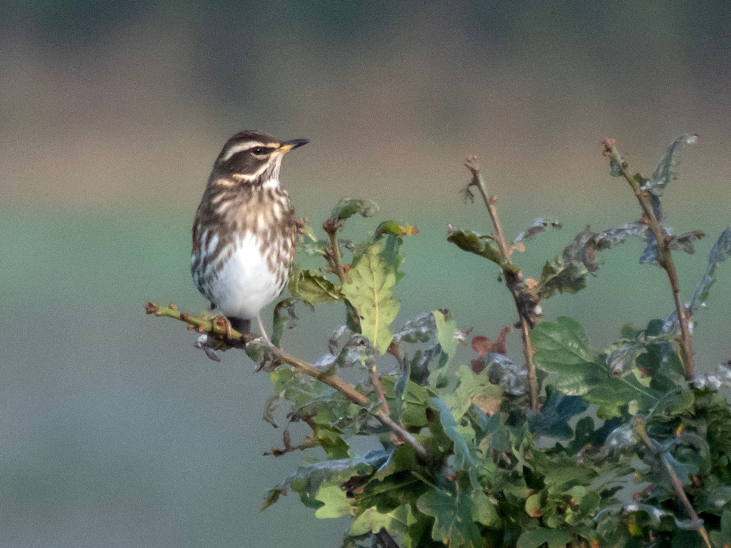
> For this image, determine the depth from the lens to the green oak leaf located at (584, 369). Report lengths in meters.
0.915 m
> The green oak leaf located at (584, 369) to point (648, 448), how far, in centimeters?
7.5 cm
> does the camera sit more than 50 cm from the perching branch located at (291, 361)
yes
